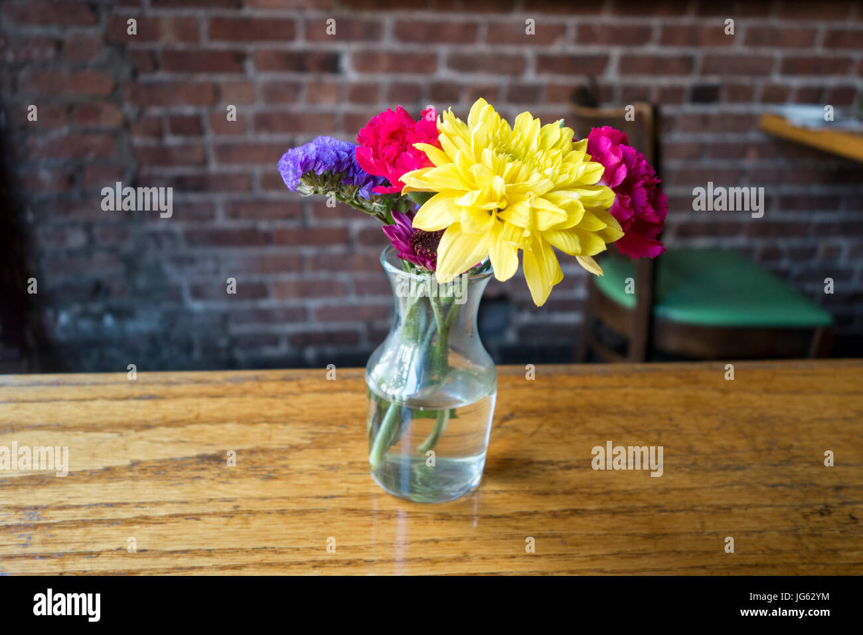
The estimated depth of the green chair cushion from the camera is 1.81 m.
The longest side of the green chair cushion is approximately 0.41 m.
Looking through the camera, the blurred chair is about 1.80 m away.
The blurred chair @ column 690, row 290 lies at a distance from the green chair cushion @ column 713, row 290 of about 0.04 m.
